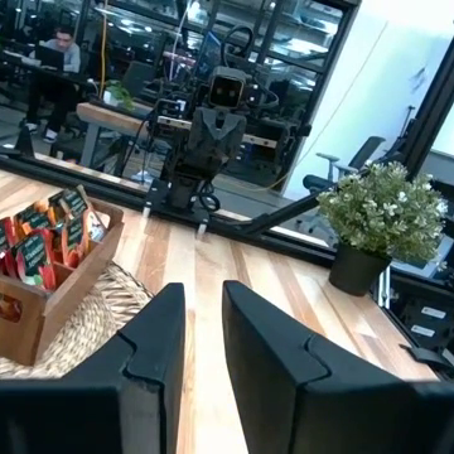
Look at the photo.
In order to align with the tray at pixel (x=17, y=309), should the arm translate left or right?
left

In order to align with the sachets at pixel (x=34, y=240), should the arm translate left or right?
left

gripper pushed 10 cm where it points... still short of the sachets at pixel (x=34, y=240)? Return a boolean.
true

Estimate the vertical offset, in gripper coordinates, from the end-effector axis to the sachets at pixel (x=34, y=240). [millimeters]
down 73 mm

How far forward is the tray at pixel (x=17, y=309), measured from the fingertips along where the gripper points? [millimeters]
approximately 178 mm

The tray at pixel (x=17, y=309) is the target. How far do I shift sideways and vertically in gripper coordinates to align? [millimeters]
left 128 mm, then down 109 mm

